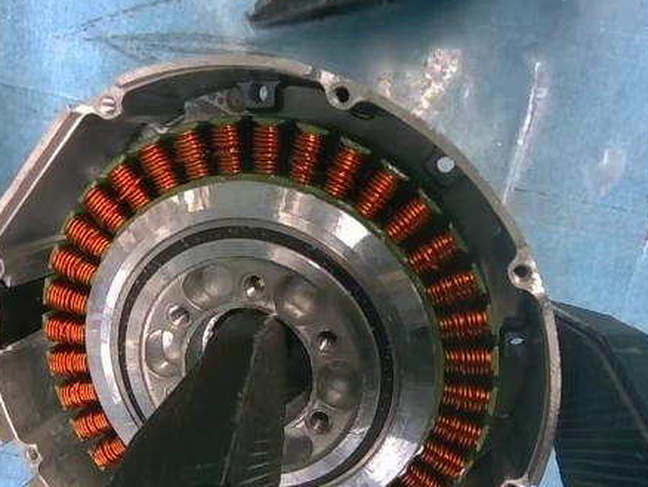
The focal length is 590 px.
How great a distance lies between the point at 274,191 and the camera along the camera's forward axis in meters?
0.09

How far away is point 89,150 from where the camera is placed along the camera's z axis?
4.00 inches

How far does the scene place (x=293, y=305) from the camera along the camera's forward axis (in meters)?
0.10

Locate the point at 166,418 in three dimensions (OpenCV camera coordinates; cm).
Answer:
(-1.9, 2.2, 7.1)

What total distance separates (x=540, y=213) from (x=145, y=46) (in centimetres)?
9.9

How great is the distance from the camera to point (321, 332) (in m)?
0.10

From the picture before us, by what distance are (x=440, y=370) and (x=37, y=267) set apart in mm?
75

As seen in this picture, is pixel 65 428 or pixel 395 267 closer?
pixel 395 267

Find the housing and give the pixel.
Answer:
[524, 360]

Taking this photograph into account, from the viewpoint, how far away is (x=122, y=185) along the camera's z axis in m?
0.10

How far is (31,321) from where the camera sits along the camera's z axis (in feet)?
0.36

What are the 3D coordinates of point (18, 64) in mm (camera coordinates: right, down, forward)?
(-71, -42, 141)

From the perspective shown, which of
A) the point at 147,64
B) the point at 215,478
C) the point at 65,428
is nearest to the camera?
the point at 215,478

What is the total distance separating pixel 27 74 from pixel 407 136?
10.0 centimetres

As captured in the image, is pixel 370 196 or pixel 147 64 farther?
pixel 147 64

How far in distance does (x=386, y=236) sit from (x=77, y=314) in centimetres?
5.7

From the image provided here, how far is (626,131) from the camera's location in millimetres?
132

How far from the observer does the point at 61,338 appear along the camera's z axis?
106 millimetres
